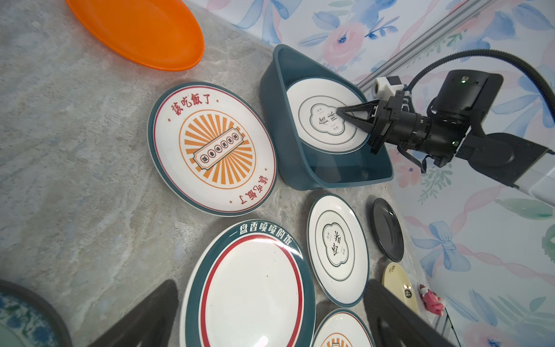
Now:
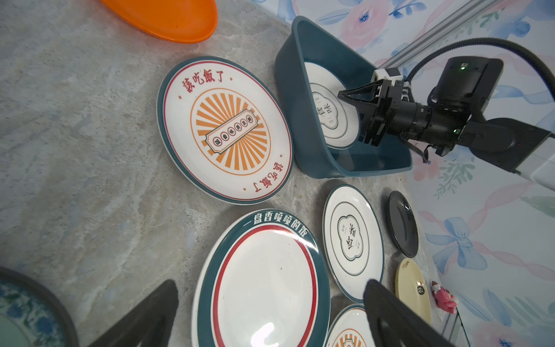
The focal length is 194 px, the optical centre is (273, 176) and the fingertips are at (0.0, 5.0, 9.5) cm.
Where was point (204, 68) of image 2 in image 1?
[192, 92]
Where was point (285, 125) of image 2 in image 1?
[269, 141]
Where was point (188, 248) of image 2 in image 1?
[176, 259]
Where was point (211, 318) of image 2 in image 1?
[199, 325]
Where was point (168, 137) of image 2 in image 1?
[157, 156]
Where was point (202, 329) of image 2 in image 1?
[190, 335]
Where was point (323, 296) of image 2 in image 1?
[309, 302]
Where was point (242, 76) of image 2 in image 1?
[228, 98]
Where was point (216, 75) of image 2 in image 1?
[203, 98]
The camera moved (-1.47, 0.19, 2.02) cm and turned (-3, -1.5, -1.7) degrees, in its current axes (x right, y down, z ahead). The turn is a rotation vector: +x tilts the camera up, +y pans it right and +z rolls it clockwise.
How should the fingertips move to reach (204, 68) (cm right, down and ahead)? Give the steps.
Match in image 1: (192, 92)
Lens distortion: small
Corrected for the turn = (192, 92) rotated by (3, 1.5, 1.7) degrees = (199, 78)
Shift in y = 78 - 68 = 10 px
Pixels from centre = 78 - 176 = -98 px
Depth = (focal length * move down - pixels from centre * move ahead) / shift = (194 * 0.19 - (-98) * 2.02) / 10 = (36.86 - (-197.96)) / 10 = 234.82 / 10 = 23.5 cm
Right of the camera ≈ -8.3 cm
Down from the camera ≈ -12.3 cm
From the fingertips = (right, down, depth) - fingertips = (-8.3, -12.3, 23.5) - (0.0, 5.0, 9.5) = (-8.3, -17.3, 14.0) cm
If I closed now, would that point be between the fingertips? no
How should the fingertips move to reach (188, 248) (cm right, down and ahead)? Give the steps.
Match in image 1: (176, 259)
Lens distortion: small
Corrected for the turn = (176, 259) rotated by (3, 1.5, 1.7) degrees = (182, 244)
Shift in x = 182 - 188 = -6 px, too small to triangulate
Depth by eye ≈ 18.9 cm
Right of the camera ≈ -8.3 cm
Down from the camera ≈ 6.5 cm
From the fingertips = (right, down, depth) - fingertips = (-8.3, 6.5, 18.9) - (0.0, 5.0, 9.5) = (-8.3, 1.5, 9.4) cm
If I closed now, would that point be between the fingertips? no
